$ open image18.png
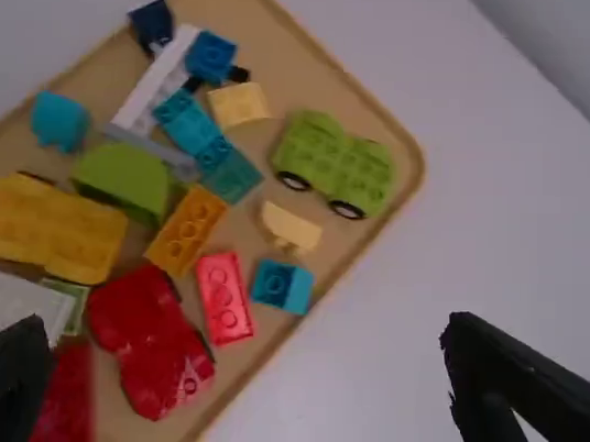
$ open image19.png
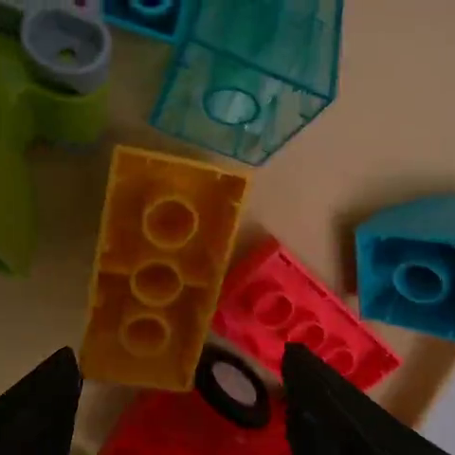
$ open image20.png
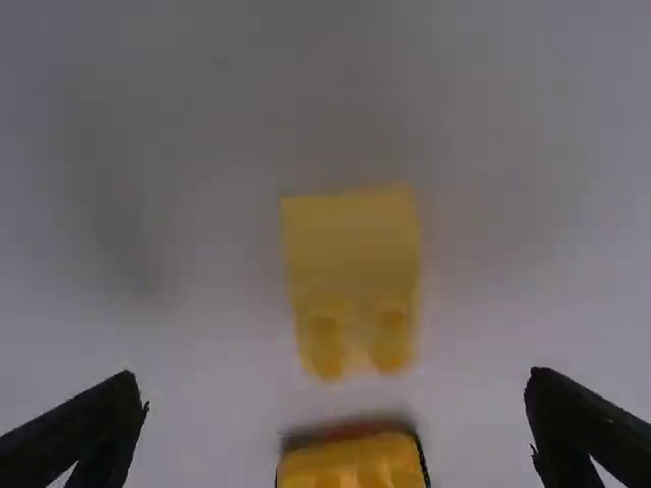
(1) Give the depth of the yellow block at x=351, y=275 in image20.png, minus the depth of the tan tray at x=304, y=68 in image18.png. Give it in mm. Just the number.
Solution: -274
